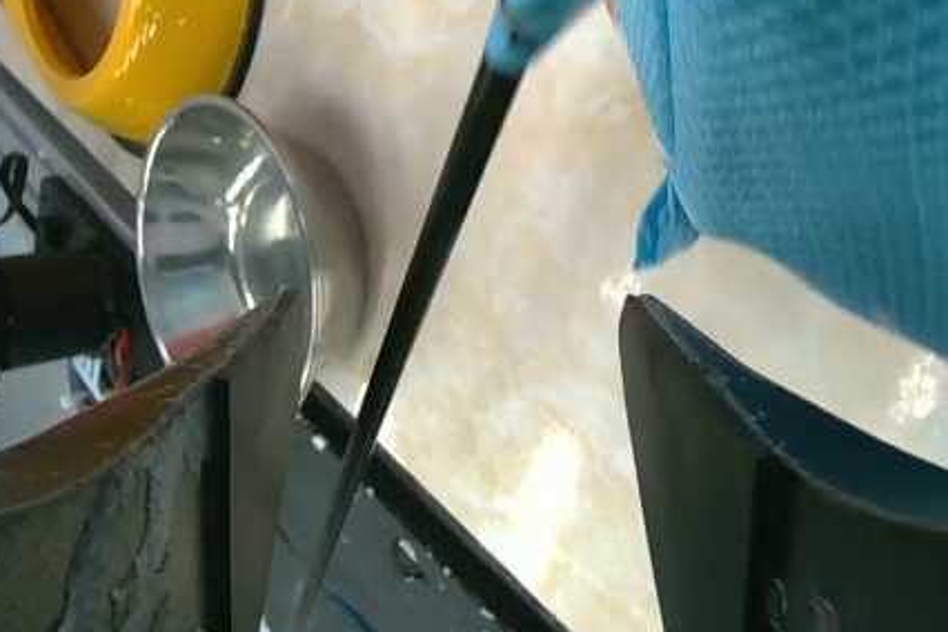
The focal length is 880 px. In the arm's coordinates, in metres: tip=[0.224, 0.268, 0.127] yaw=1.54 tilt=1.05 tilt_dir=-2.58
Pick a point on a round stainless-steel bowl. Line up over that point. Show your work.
Round stainless-steel bowl: at (245, 219)
Spot straight below the gripper: (766, 250)
Error right in the picture ~ -0.248 m
Error up in the picture ~ -0.010 m, ignoring height (the point only appears above the landing spot because of the viewpoint)
Picture right, in the arm's axes = (cos(yaw), sin(yaw)) = (cos(1.54), sin(1.54)) = (0.031, 1.000)
Picture up, in the arm's axes = (-sin(yaw), cos(yaw)) = (-1.000, 0.031)
Move = error right * picture right + error up * picture up = -0.248 * (0.031, 1.000) + (-0.010) * (-1.000, 0.031) = (0.002, -0.248) m
Target = tip + move = (0.224, 0.268) + (0.002, -0.248) = (0.226, 0.020) m
Distance to move = sqrt(0.002**2 + (-0.248)**2) = 0.248 m
Lined up already (within 0.02 m)? 0.248 >= 0.02, so no
